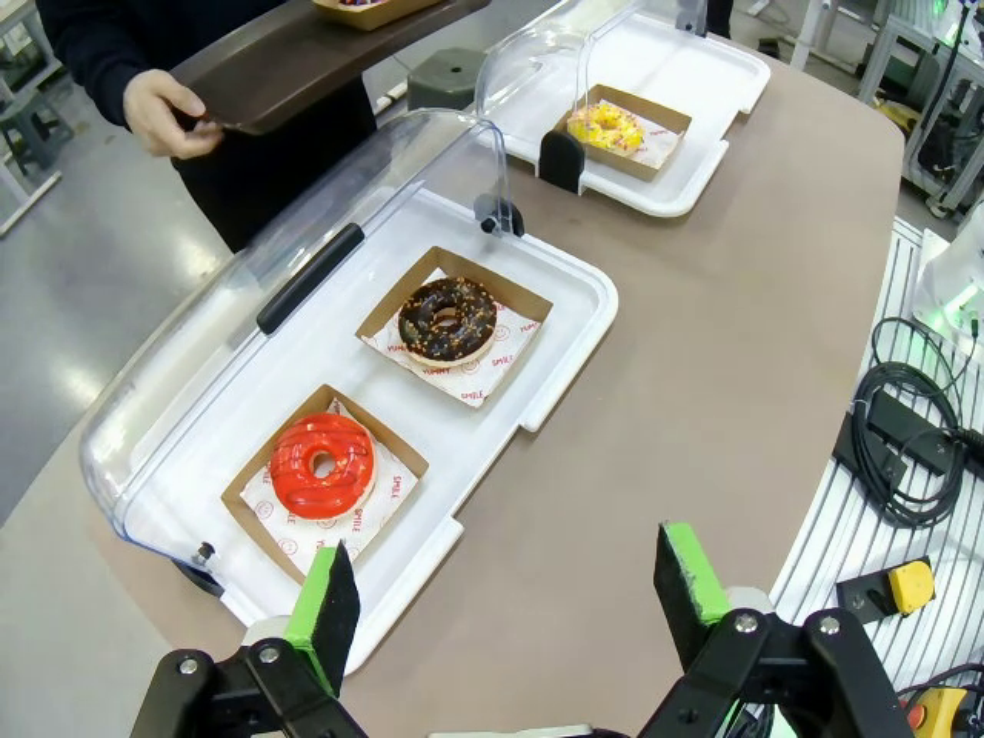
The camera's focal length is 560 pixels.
measured depth of the cardboard tray at x=319, y=400: 48.4 centimetres
the chocolate donut at x=446, y=322 - width: 9.1 centimetres
est. distance the red-iced donut at x=315, y=498 to the cardboard tray at x=319, y=400: 9.3 centimetres
